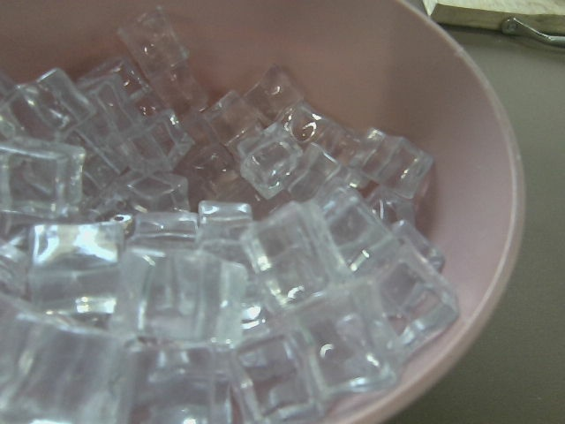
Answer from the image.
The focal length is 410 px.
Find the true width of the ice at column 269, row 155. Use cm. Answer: about 3.3 centimeters
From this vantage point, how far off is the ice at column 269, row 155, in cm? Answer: about 21.1 centimeters
